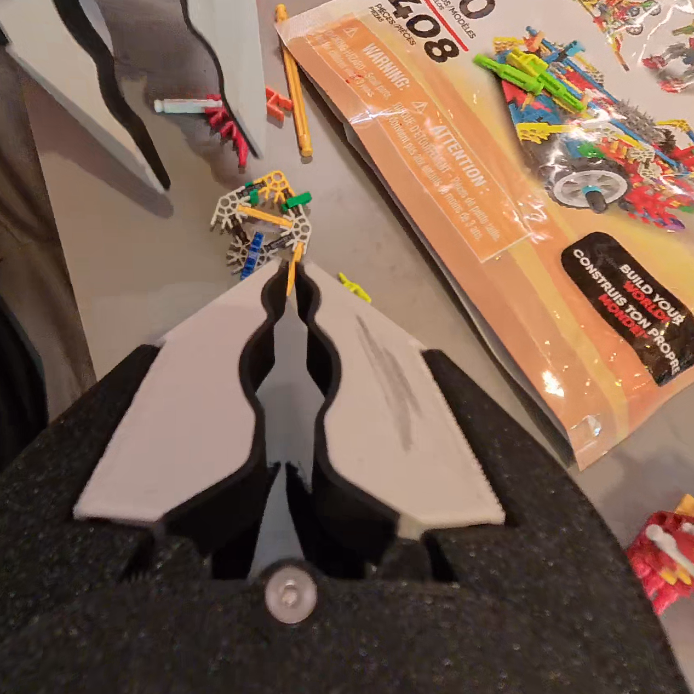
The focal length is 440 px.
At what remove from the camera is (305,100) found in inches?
8.45

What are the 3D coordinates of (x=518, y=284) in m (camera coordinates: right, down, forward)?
(0.071, -0.028, 0.197)

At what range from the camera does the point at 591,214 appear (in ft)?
0.718

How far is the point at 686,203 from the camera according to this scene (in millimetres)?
228

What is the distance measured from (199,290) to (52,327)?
15.2cm

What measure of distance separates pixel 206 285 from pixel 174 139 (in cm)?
7.7

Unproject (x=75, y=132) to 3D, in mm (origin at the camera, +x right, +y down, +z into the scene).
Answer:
(-134, -105, 193)

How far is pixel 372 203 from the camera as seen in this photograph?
0.212m

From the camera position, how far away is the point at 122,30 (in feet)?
0.671

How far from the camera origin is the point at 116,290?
186 mm

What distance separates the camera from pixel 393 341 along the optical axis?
0.331 feet

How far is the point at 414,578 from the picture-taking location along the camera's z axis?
6.0cm

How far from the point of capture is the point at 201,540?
0.069 m

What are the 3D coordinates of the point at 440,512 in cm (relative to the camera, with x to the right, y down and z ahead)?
(1.3, 2.4, 6.9)
